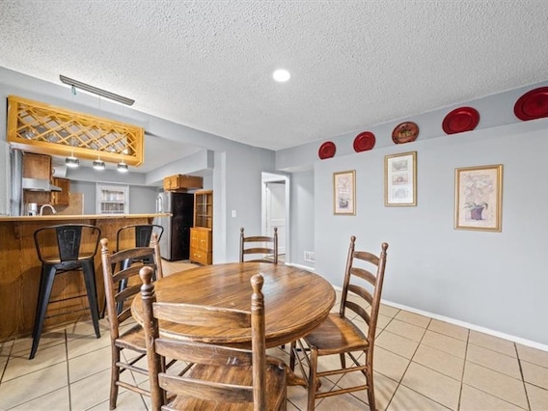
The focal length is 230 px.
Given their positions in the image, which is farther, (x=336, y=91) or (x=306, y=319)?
(x=336, y=91)

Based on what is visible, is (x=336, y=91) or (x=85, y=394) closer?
(x=85, y=394)

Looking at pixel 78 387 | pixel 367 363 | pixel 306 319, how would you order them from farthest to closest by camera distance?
pixel 78 387, pixel 367 363, pixel 306 319

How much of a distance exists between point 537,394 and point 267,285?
1966 millimetres

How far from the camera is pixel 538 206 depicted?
199cm

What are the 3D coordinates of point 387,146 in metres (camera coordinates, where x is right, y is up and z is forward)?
(1.56, 0.81, 3.11)

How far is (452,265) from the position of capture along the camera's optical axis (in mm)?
2461

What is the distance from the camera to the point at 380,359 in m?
1.89

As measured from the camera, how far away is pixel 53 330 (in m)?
2.37

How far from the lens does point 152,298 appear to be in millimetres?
768

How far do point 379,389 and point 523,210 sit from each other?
208 cm

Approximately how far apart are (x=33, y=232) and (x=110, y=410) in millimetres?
1832

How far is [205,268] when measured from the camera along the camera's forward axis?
6.41 feet

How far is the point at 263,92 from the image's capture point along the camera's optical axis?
93.8 inches

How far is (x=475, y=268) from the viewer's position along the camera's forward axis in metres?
2.32

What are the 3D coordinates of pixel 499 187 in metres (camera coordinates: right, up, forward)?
(2.22, 0.18, 2.18)

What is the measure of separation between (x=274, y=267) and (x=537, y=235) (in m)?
2.42

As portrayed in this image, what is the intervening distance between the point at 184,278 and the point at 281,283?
0.69 meters

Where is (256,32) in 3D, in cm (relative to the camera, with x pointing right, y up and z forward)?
(-12, 117, 158)

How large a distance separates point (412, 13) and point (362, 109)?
4.51 ft

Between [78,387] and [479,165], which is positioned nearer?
[78,387]

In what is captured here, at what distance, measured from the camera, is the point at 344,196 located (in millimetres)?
3433

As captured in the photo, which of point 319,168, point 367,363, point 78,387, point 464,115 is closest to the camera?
point 367,363
